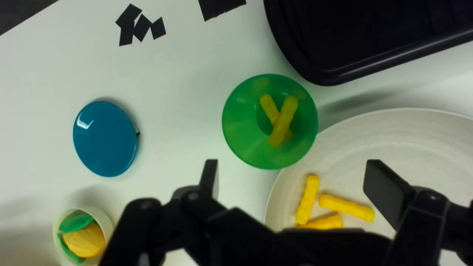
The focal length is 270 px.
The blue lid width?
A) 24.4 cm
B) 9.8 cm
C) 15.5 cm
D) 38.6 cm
B) 9.8 cm
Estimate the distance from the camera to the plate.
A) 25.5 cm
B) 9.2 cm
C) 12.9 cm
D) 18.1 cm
A) 25.5 cm
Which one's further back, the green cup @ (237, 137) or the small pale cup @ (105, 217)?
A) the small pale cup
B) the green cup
A) the small pale cup
